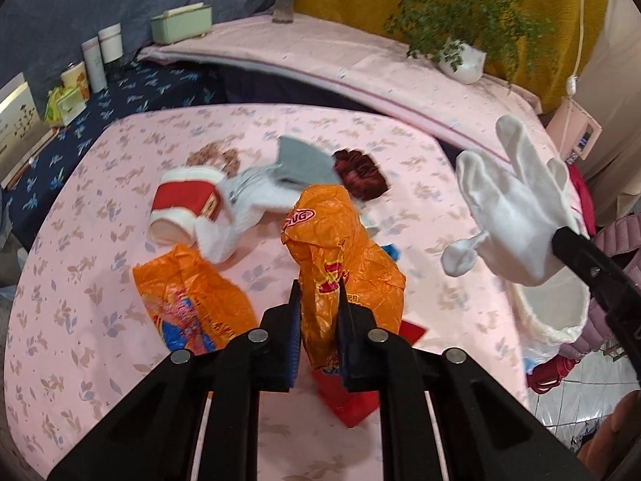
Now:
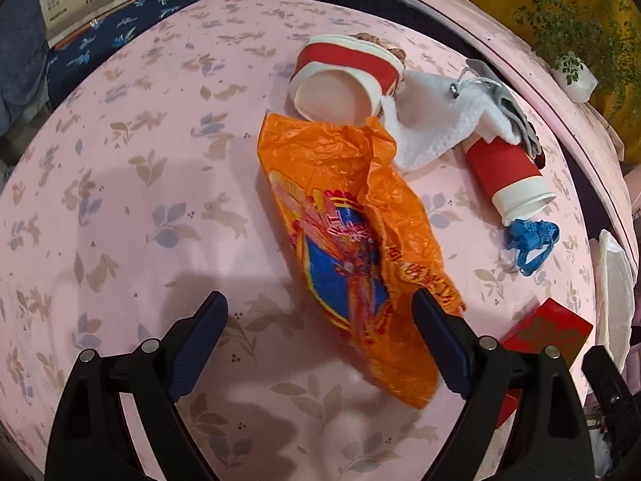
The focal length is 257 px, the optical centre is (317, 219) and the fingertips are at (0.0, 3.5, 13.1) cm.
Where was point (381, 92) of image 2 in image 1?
[194, 216]
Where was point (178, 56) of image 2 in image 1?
[94, 204]
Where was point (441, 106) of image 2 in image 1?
[230, 210]
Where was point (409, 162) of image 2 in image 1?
[220, 257]
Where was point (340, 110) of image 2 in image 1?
[176, 237]
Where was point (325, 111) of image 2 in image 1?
[170, 239]
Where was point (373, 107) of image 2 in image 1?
[188, 231]
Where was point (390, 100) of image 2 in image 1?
[201, 219]
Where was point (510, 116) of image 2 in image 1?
[294, 187]
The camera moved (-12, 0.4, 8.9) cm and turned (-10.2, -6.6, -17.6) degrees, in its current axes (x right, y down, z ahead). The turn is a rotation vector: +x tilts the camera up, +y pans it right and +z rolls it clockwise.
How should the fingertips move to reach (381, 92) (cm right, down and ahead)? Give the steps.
Match in image 1: (194, 216)
Lens distortion: too large to triangulate
Depth ≈ 14.4 cm
Right of the camera ≈ 4.0 cm
Down from the camera ≈ -8.0 cm
From the fingertips = (right, down, depth) - fingertips = (4.0, -8.0, 14.4) - (0.0, 3.5, 13.1) = (4.0, -11.5, 1.3) cm
Between the fingers? no
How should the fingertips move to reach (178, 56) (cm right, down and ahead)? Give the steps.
Match in image 1: (94, 204)
Lens distortion: too large to triangulate
Depth ≈ 19.2 cm
Right of the camera ≈ -14.0 cm
Down from the camera ≈ -16.5 cm
From the fingertips = (right, down, depth) - fingertips = (-14.0, -16.5, 19.2) - (0.0, 3.5, 13.1) = (-14.0, -20.0, 6.1) cm
Between the fingers? no
